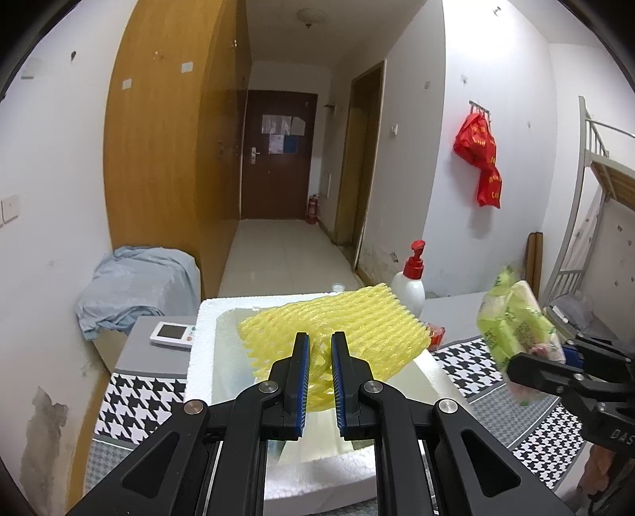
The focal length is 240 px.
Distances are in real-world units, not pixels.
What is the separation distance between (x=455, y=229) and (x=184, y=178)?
5.248 feet

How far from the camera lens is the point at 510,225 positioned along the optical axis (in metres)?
1.484

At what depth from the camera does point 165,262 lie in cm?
104.1

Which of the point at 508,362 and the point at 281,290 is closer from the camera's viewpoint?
the point at 508,362

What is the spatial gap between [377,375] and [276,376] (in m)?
0.065

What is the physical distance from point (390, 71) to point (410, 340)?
2168 millimetres

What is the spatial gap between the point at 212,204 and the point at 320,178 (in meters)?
2.368

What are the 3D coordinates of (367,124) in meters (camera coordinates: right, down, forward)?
(0.518, -1.640, 2.238)

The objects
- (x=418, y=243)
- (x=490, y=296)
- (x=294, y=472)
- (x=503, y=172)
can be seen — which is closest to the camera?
(x=294, y=472)

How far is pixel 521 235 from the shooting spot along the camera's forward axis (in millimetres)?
1572

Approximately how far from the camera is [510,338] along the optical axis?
108 mm

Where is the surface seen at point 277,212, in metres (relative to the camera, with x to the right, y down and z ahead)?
(-0.659, -0.999, 3.706)

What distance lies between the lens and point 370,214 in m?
2.014

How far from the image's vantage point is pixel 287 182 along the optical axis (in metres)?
3.524

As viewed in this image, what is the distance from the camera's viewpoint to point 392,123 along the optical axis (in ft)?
5.031

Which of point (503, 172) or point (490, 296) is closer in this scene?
point (490, 296)

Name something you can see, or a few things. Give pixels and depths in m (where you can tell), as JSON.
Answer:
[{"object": "white foam box", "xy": [202, 341], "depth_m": 0.164}, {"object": "yellow foam net", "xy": [341, 325]}, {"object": "white remote", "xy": [172, 334], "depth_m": 0.348}]

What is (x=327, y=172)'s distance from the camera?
3167mm
